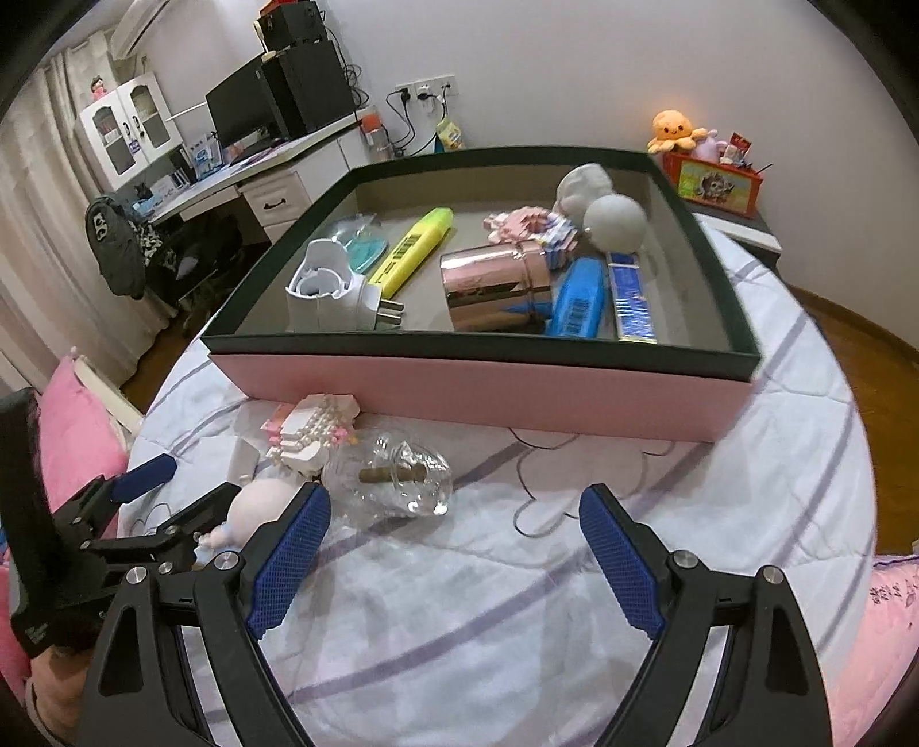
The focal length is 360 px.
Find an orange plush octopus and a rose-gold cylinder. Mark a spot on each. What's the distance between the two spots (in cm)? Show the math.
Orange plush octopus: pixel (678, 138), depth ~ 68.1 cm
Rose-gold cylinder: pixel (495, 286), depth ~ 16.1 cm
Gap in the image plane ~ 95.7 cm
Depth gap = 68.1 - 16.1 = 52.0 cm
Total distance = sqrt(gap in the image plane**2 + depth gap**2) = sqrt(95.7**2 + 52.0**2) = 108.9 cm
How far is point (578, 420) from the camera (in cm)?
14.6
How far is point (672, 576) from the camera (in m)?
0.063
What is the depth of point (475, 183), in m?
0.278
